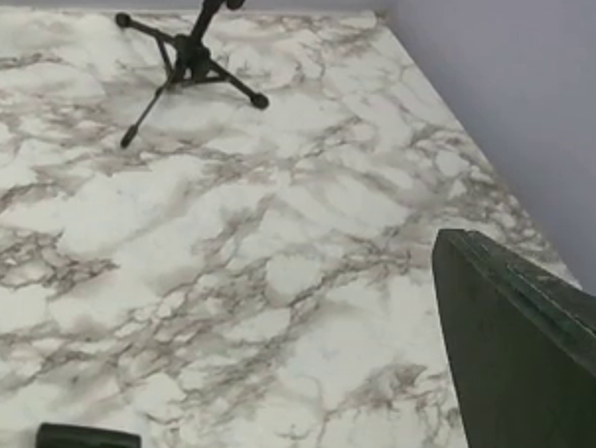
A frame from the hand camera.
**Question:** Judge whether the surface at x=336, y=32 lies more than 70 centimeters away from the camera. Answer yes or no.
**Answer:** yes

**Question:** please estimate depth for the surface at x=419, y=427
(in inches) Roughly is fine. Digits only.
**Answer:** 28

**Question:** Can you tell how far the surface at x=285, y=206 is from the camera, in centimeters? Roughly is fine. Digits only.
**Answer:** 81

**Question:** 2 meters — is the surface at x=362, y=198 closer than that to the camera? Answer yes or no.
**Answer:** yes

